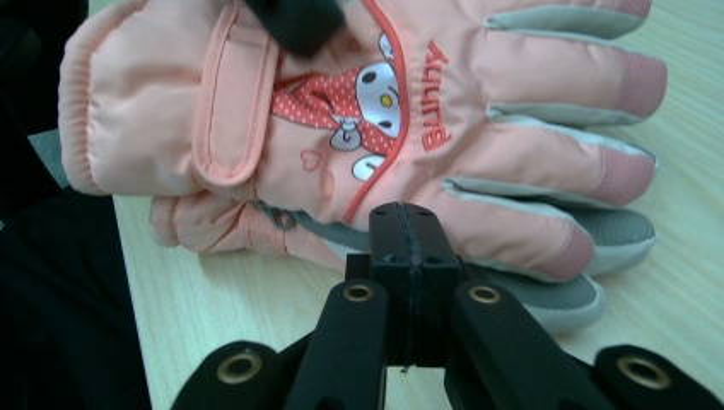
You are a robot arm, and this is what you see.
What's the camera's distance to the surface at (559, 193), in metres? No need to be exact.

0.13 metres, roughly.

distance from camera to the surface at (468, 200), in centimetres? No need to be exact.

12 centimetres or so.

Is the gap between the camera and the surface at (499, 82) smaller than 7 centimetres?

No

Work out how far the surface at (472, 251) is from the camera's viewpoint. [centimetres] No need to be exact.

Roughly 11 centimetres from the viewpoint.

